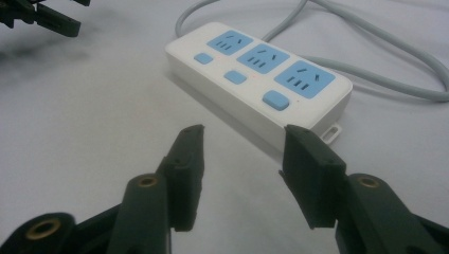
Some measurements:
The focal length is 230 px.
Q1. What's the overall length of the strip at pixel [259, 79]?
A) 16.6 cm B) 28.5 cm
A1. A

